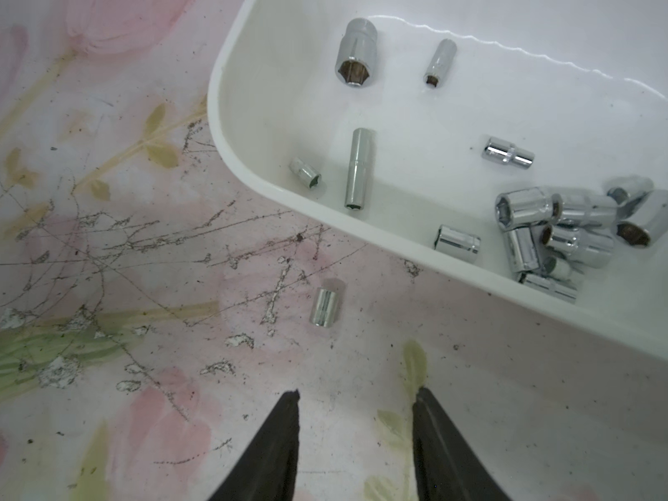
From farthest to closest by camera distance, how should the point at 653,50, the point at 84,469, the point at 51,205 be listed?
1. the point at 51,205
2. the point at 84,469
3. the point at 653,50

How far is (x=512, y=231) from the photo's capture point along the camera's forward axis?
0.15 m

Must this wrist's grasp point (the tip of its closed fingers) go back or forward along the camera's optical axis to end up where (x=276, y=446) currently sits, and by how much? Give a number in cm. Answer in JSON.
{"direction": "back", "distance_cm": 2.4}

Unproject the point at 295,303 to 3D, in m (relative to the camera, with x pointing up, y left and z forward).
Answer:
(-0.030, 0.023, 0.173)

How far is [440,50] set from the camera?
17.4 centimetres

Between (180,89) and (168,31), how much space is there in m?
0.05

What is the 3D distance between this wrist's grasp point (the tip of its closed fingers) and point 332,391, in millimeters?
70

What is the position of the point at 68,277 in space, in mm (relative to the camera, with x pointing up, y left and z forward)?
(-17, 179, 203)

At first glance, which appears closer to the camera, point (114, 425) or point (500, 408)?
point (500, 408)

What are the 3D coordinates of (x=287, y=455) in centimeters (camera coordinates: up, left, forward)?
(-5.5, 1.3, 8.3)

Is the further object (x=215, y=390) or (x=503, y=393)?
(x=215, y=390)

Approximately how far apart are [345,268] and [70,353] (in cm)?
18.4

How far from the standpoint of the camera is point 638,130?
0.15 metres

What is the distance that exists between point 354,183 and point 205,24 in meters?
0.18

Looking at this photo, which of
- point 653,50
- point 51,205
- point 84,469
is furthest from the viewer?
point 51,205

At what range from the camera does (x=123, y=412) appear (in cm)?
18.0

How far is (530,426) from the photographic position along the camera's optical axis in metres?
0.14

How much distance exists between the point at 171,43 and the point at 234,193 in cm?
13.2

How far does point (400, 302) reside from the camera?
0.16 m

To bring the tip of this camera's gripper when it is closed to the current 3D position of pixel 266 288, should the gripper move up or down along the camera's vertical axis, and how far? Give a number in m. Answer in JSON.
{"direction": "up", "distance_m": 0.027}

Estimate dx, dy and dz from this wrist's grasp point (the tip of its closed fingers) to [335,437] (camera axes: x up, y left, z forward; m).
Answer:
(-0.047, 0.005, 0.061)

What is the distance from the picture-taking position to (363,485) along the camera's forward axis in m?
0.15

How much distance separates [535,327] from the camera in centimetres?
14.9

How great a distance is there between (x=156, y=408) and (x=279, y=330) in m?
0.09

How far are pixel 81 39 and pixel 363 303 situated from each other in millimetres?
301

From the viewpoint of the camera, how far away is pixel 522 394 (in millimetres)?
144

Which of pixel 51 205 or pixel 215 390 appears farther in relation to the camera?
pixel 51 205
